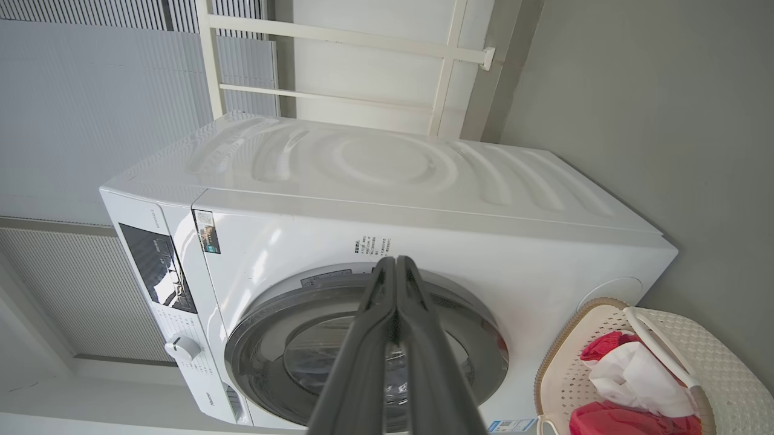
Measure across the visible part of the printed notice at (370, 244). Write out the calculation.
Real size ≈ 5.4 cm
Endpoints: (354, 244), (391, 246)
Size in the image = √((391 - 354)² + (246 - 244)²) = 37 px
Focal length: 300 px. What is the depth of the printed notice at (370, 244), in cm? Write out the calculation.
Depth = focal length × real size / size in the image = 300 × 5.4 / 37 = 43.8 cm
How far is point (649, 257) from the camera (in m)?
0.426
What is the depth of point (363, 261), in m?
0.431
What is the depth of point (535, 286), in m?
0.460
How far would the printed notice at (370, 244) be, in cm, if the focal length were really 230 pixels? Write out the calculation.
Depth = focal length × real size / size in the image = 230 × 5.4 / 37 = 33.6 cm
